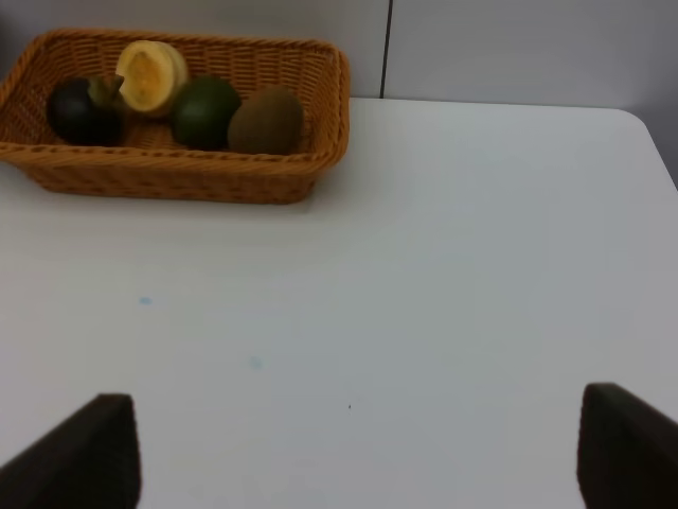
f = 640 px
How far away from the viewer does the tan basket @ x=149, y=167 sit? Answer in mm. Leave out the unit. 481
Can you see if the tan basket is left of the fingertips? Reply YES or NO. YES.
